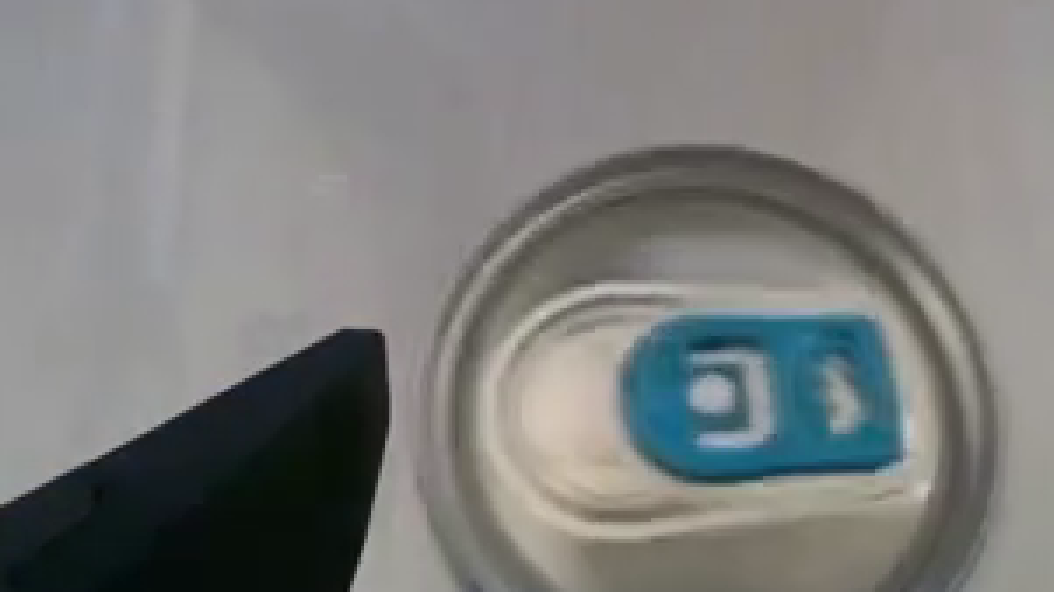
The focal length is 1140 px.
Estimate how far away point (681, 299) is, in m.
0.251
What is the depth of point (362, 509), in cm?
10.0
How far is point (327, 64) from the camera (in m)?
0.280
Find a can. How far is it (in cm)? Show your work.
Position in the image: (709, 457)
Edge pixels: (421, 434), (996, 434)
Apparent size = 996 - 421 = 575 px
True size ~ 12.0 cm
Depth = focal length * true size / apparent size = 1140 * 12.0 / 575 = 23.8 cm
